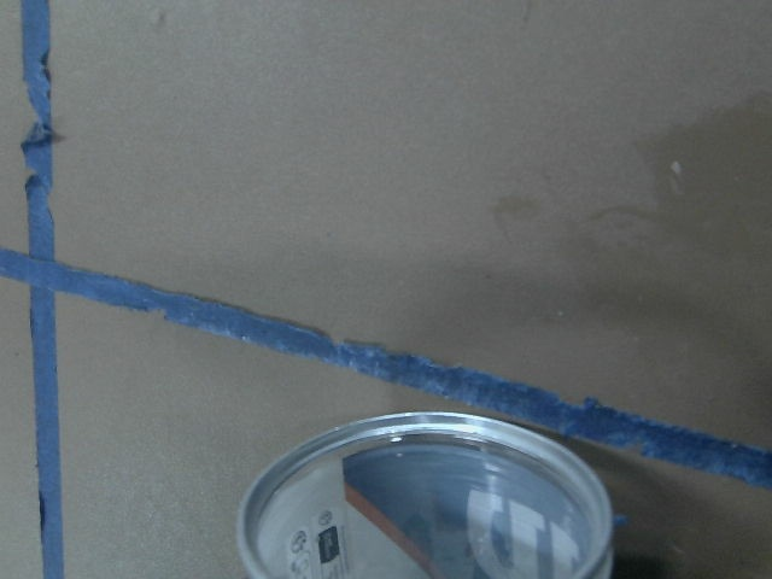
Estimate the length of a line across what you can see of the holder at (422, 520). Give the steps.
True size ≈ 9.0 cm
Edges: (245, 495), (607, 495)
Size in the image = 607 - 245 = 362 px
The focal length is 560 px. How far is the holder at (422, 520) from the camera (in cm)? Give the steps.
Depth = focal length · true size / size in the image = 560 · 9.0 / 362 = 13.9 cm
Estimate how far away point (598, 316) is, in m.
0.136
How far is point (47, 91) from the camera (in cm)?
16.4
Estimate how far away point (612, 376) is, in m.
0.139
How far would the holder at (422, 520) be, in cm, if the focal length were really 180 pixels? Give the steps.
Depth = focal length · true size / size in the image = 180 · 9.0 / 362 = 4.5 cm
